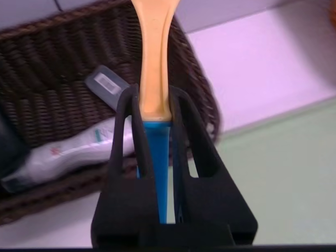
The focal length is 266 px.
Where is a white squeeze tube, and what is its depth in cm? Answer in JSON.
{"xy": [68, 157], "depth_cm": 27.6}
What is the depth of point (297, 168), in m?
0.30
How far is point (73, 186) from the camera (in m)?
0.22
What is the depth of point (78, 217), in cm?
30.5
